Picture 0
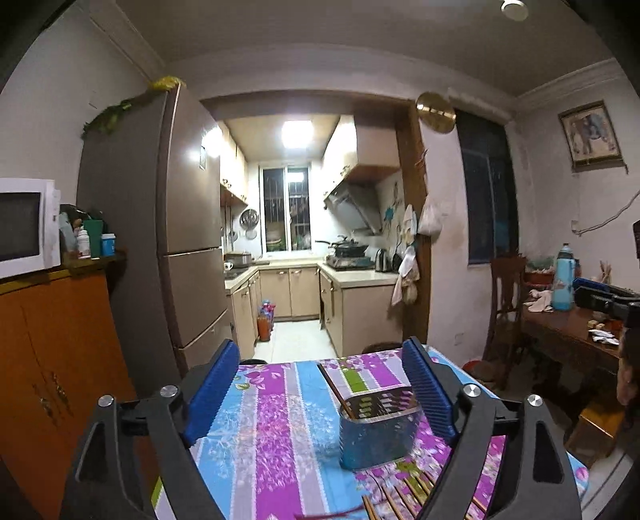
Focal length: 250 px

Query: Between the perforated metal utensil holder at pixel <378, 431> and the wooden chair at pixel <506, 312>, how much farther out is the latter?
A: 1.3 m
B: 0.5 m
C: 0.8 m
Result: A: 1.3 m
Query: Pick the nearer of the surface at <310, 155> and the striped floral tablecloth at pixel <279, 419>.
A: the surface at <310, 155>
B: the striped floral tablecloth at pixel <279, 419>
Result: B: the striped floral tablecloth at pixel <279, 419>
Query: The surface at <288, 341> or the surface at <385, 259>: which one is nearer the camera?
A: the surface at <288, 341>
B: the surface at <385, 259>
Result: B: the surface at <385, 259>
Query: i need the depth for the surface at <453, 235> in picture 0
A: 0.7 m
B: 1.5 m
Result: B: 1.5 m
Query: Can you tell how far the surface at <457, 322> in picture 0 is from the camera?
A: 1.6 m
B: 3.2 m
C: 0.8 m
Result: A: 1.6 m
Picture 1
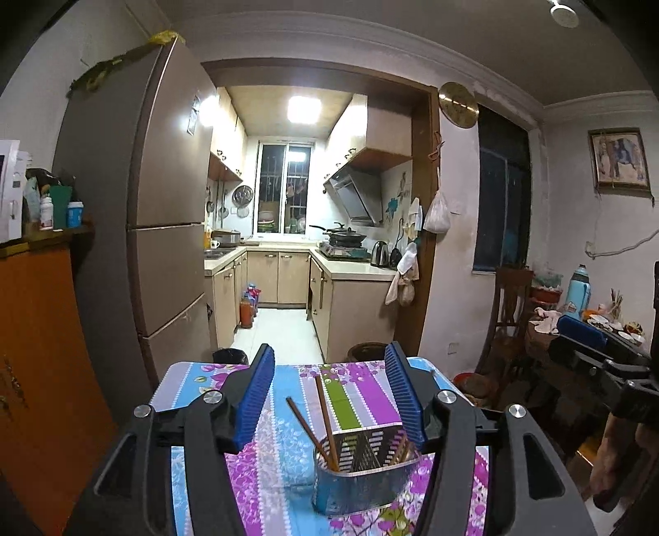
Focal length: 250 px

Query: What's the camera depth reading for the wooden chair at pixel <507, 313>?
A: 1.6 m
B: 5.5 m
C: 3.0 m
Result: A: 1.6 m
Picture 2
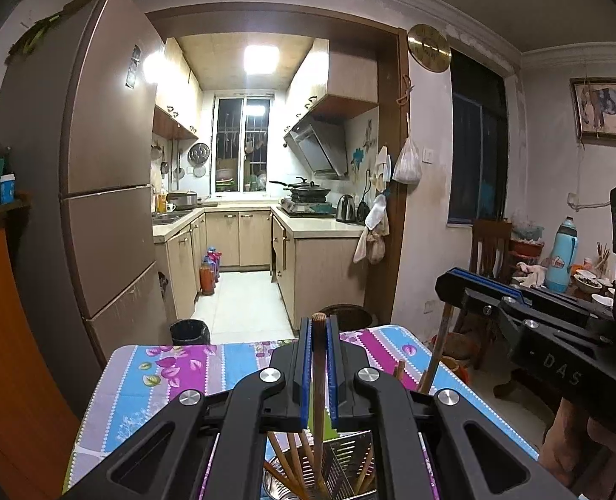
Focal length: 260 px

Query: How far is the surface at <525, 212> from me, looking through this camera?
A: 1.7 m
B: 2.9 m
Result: A: 1.7 m
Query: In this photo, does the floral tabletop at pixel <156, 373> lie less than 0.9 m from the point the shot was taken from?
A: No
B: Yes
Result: B: Yes
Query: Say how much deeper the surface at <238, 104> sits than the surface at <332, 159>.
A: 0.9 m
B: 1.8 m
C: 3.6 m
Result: A: 0.9 m
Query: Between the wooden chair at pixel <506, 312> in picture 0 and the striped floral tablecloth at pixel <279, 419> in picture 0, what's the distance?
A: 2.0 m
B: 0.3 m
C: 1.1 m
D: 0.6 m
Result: A: 2.0 m
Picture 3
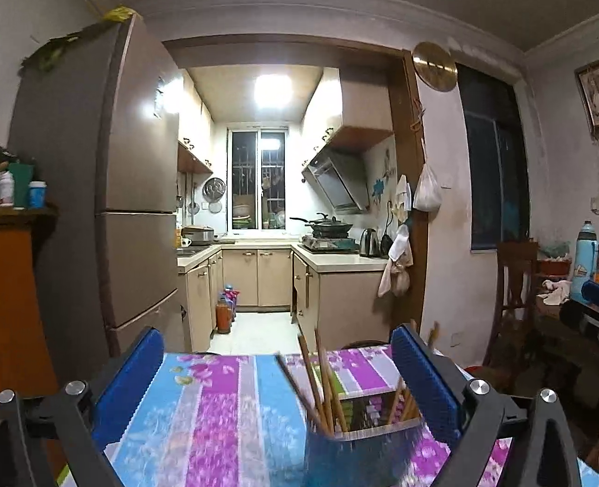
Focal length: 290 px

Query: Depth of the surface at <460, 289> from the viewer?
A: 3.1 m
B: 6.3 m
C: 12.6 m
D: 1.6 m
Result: D: 1.6 m
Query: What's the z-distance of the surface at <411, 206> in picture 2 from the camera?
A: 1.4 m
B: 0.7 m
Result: A: 1.4 m
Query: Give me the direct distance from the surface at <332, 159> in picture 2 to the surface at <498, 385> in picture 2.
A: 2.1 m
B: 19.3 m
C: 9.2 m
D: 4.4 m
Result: A: 2.1 m
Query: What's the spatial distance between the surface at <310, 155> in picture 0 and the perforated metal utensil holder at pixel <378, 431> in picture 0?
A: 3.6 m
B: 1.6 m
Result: A: 3.6 m
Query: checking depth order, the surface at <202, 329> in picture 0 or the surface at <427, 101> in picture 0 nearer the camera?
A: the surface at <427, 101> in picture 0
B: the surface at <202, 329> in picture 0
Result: B: the surface at <202, 329> in picture 0
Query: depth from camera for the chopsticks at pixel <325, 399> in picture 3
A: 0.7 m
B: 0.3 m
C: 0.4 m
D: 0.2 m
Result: B: 0.3 m
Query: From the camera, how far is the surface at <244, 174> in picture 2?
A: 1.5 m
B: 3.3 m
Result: B: 3.3 m
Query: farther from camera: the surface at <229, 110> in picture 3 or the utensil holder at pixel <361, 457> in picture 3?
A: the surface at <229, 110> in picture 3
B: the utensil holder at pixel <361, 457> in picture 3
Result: A: the surface at <229, 110> in picture 3
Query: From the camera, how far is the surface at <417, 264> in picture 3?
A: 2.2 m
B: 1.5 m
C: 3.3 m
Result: B: 1.5 m
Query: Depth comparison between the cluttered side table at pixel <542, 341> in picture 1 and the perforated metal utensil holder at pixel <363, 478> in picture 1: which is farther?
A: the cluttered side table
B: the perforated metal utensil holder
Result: A: the cluttered side table
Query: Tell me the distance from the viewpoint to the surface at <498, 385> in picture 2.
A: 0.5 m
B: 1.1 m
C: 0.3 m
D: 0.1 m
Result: B: 1.1 m
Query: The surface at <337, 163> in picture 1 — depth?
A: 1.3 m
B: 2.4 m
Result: B: 2.4 m
